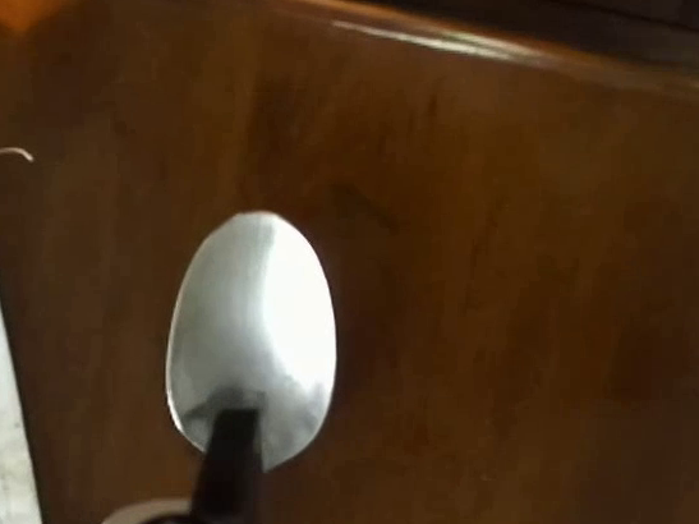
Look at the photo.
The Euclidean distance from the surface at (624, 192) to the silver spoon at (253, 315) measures 80 mm.
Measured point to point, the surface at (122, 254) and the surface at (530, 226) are 85 mm apart.
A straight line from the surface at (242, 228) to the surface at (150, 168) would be 26 mm long.
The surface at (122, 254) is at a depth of 193 mm.
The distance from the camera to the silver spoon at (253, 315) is 185 mm.
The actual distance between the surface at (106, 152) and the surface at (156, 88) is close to 16 mm.
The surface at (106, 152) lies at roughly 191 mm from the camera.
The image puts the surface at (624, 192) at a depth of 195 mm.
